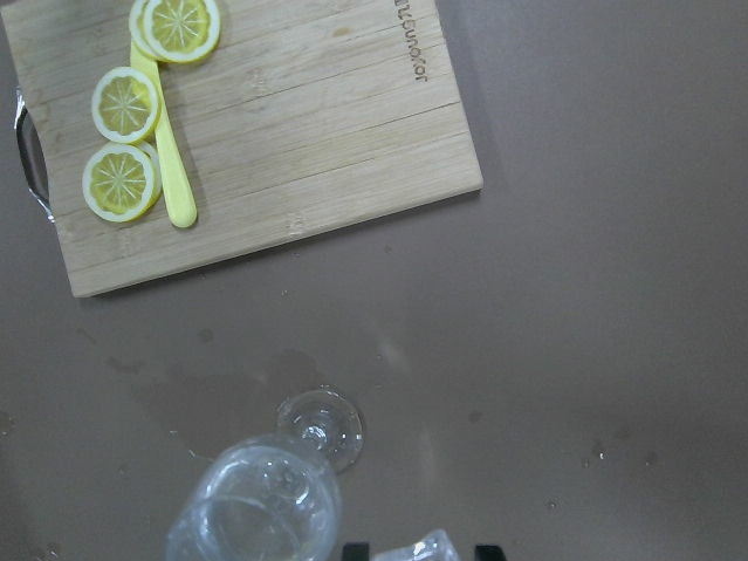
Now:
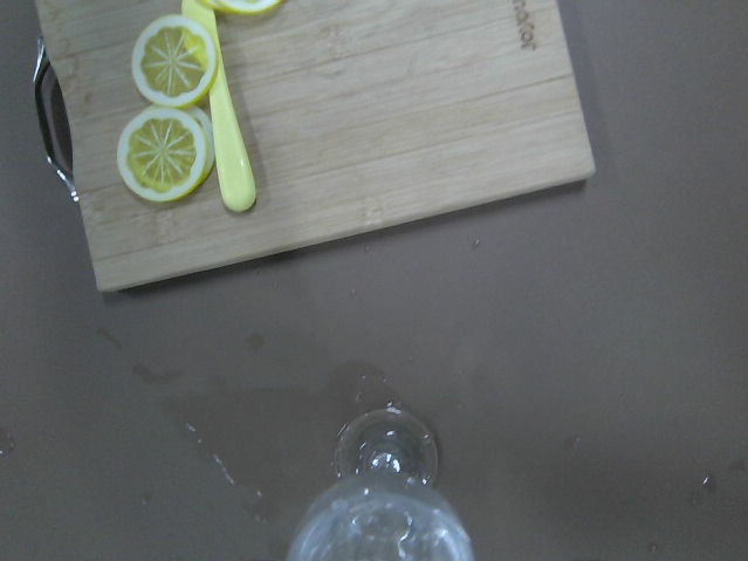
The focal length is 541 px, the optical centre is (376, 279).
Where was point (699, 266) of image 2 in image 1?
[579, 260]
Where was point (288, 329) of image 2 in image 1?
[232, 325]
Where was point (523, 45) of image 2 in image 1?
[417, 77]
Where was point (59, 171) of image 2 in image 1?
[39, 199]
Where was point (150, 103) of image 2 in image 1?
[107, 141]
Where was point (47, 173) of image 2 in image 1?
[29, 202]
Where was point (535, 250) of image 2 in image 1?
[437, 251]
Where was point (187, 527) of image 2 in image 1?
[156, 492]
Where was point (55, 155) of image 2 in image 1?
[36, 186]
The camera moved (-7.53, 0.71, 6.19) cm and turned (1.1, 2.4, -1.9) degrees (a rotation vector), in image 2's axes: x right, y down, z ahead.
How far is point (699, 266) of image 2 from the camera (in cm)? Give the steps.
Match in image 1: (579, 260)
Lens distortion: small
With the camera's turn undone = (579, 260) rotated by (-1.1, -2.4, 1.9) degrees = (554, 277)
Shift in x = 554 - 699 = -145 px
Pixels from centre = 554 - 376 = 178 px
Depth = (focal length * move right - pixels from centre * move ahead) / shift = (541 * (-7.53) - 178 * 6.19) / (-145) = (-4073.73 - 1101.82) / (-145) = -5175.55 / (-145) = 35.7 cm
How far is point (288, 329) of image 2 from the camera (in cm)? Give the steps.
Match in image 1: (232, 325)
Lens distortion: small
With the camera's turn undone = (232, 325) rotated by (-1.1, -2.4, 1.9) degrees = (206, 331)
Shift in x = 206 - 288 = -82 px
Pixels from centre = 206 - 376 = -170 px
Depth = (focal length * move right - pixels from centre * move ahead) / shift = (541 * (-7.53) - (-170) * 6.19) / (-82) = (-4073.73 - (-1052.3)) / (-82) = -3021.43 / (-82) = 36.8 cm
